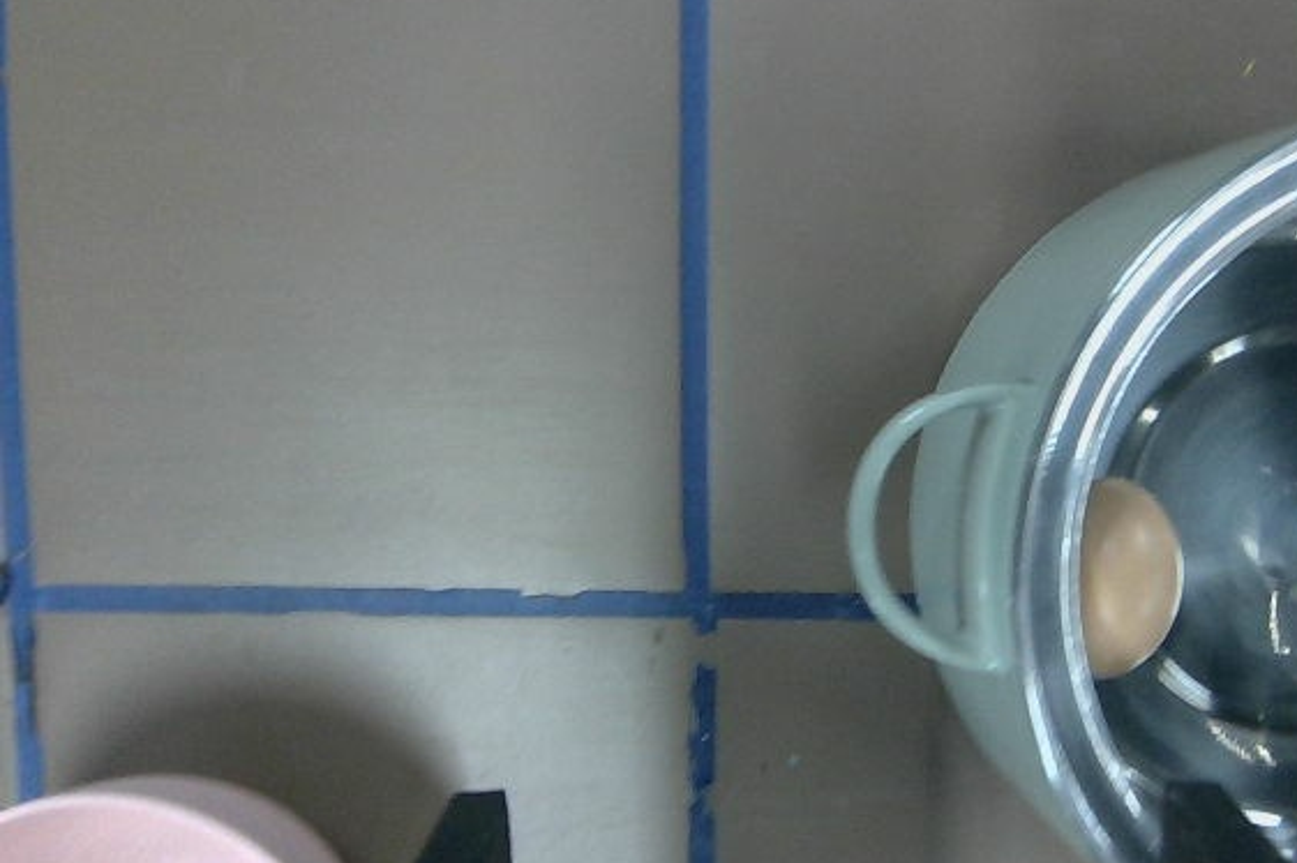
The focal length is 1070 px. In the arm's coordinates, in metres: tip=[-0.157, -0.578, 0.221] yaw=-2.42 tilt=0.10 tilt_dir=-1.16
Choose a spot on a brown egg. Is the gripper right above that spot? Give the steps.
Brown egg: at (1131, 543)
Going straight down, the gripper lands at: (766, 583)
Offset right in the picture ≈ 0.102 m
Offset up in the picture ≈ 0.021 m
Picture right, in the arm's axes = (cos(yaw), sin(yaw)) = (cos(-2.42), sin(-2.42)) = (-0.751, -0.661)
Picture up, in the arm's axes = (-sin(yaw), cos(yaw)) = (0.661, -0.751)
Move = offset right × picture right + offset up × picture up = 0.102 × (-0.751, -0.661) + 0.021 × (0.661, -0.751) = (-0.063, -0.083) m
New position = tip + move = (-0.157, -0.578) + (-0.063, -0.083) = (-0.220, -0.661) m
Length of the move = √((-0.063)² + (-0.083)²) = 0.104 m
Lined up (within 0.02 m)? 0.104 ≥ 0.02, so no
